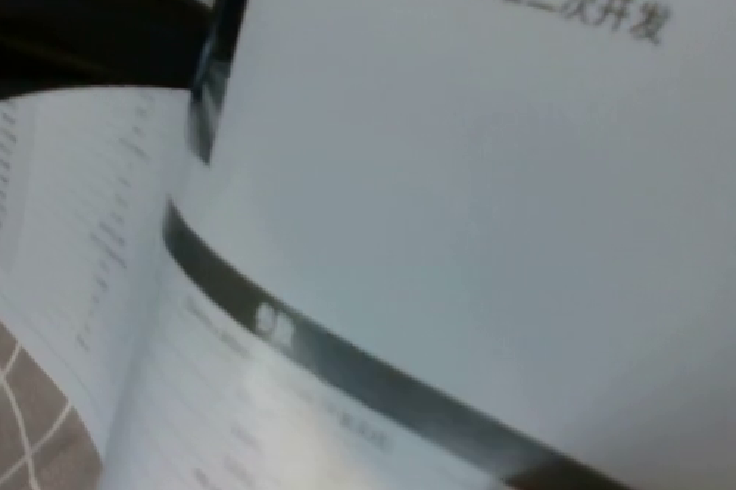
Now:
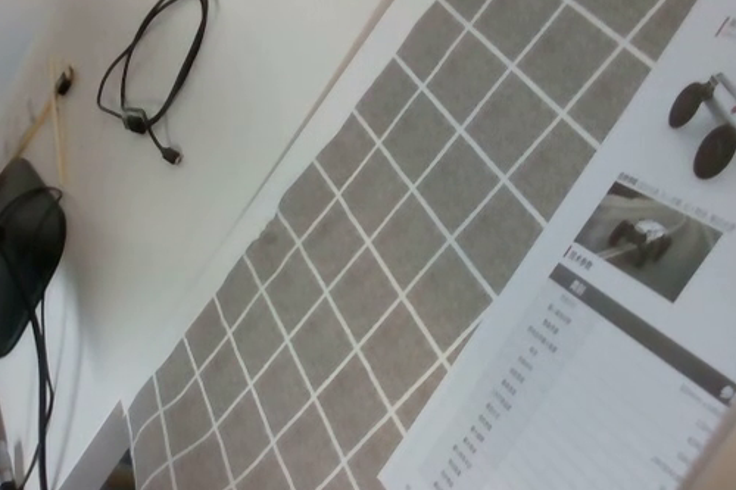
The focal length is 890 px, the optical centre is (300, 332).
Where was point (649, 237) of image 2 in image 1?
out of view
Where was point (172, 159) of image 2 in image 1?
out of view
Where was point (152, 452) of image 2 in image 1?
out of view
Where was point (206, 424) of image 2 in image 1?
out of view
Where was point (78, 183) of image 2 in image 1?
out of view
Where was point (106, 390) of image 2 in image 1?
out of view
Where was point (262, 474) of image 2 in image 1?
out of view
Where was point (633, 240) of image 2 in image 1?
out of view
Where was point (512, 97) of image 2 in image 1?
out of view
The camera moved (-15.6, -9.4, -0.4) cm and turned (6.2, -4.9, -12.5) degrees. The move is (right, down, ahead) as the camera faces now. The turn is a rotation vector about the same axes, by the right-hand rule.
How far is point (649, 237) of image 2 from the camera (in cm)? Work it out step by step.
Match in image 1: out of view, so can't triangulate
Estimated depth ≈ 33.8 cm
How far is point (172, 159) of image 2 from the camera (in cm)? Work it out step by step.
Match in image 1: out of view, so can't triangulate
Estimated depth ≈ 72.6 cm
